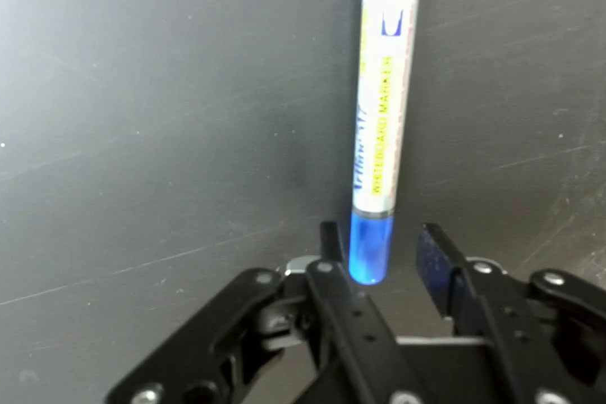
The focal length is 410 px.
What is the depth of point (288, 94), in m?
0.16
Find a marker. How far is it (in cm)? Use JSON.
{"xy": [374, 247], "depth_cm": 17.3}
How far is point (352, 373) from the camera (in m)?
0.08
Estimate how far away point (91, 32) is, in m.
0.15
